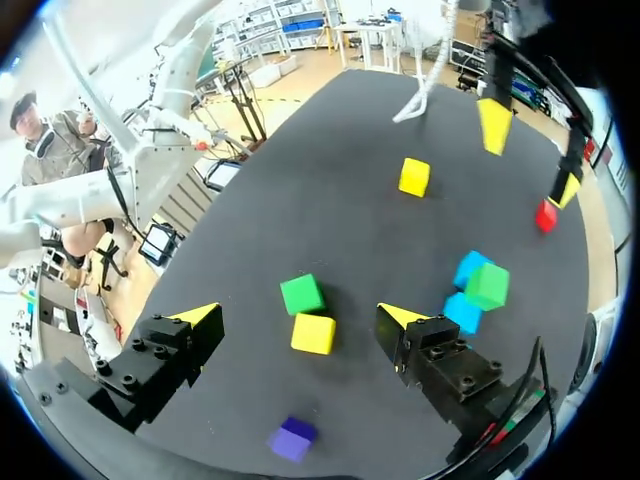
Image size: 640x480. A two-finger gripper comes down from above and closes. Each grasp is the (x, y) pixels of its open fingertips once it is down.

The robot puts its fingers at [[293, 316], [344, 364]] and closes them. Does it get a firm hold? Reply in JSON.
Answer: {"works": false, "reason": "finger_hits_object"}

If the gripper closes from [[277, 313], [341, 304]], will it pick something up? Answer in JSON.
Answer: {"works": true}

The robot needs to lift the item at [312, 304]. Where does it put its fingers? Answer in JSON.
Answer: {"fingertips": [[285, 322], [345, 309]]}

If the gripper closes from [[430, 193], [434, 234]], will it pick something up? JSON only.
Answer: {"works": false, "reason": "finger_hits_object"}

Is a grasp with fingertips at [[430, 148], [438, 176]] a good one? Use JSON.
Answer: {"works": false, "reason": "misses"}

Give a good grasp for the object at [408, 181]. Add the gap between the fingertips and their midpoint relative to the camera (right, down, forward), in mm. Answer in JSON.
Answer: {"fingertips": [[393, 174], [432, 188]], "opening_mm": 54, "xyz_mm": [134, -64, 234]}

